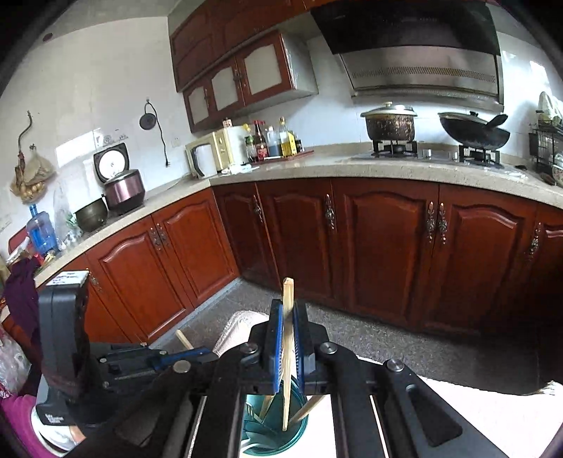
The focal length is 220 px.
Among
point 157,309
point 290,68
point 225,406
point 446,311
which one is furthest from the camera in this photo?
point 157,309

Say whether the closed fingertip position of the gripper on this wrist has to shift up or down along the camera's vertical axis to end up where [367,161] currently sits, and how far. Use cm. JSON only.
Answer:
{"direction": "up", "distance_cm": 34.5}

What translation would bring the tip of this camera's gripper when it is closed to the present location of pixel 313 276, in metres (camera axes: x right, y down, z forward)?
(0.146, 0.106, 0.984)

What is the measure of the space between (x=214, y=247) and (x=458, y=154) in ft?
4.839

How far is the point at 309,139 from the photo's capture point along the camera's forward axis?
1.326m

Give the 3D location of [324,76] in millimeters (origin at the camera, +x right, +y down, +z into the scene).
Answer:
(248, -1069, 1014)

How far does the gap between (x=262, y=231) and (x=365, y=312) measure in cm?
69.3

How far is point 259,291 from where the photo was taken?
1.475 meters

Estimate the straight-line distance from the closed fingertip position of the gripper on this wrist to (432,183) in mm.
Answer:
680

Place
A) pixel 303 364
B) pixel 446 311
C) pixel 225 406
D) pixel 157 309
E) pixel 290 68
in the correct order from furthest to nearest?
pixel 157 309
pixel 290 68
pixel 446 311
pixel 303 364
pixel 225 406

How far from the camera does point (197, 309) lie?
4.370 ft

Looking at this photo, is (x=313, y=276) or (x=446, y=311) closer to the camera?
(x=446, y=311)

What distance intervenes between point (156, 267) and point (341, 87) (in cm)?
150.4

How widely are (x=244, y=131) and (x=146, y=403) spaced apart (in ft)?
5.030

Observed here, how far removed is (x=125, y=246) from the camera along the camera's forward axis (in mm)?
894

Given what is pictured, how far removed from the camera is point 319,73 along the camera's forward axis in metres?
1.022

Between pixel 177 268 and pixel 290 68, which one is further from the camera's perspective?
pixel 177 268

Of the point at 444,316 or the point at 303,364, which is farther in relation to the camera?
the point at 444,316

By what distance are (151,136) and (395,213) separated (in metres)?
1.745

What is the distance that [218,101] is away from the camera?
1.239 meters

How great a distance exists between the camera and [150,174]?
4.523 ft

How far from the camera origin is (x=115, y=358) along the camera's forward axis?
13.1 cm

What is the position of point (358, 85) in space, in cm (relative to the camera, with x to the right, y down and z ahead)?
(40.4, -89.1, 88.7)

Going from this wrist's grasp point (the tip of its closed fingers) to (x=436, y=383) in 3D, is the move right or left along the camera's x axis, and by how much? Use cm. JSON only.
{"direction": "right", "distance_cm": 24.1}

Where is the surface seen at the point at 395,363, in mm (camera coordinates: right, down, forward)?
(41, 43, 65)

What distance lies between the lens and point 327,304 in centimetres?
116.5

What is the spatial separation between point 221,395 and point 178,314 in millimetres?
1384
